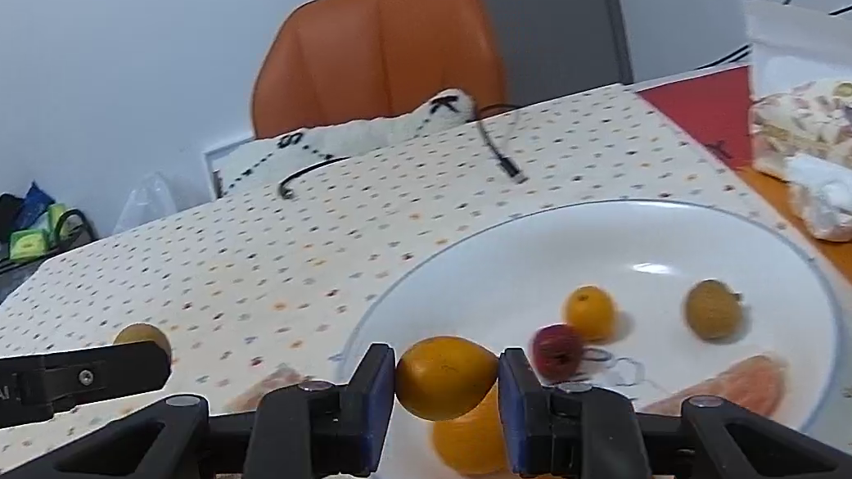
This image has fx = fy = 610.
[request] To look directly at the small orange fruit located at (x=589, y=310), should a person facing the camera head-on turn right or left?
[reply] left
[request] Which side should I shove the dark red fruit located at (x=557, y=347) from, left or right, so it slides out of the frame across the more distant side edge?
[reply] right
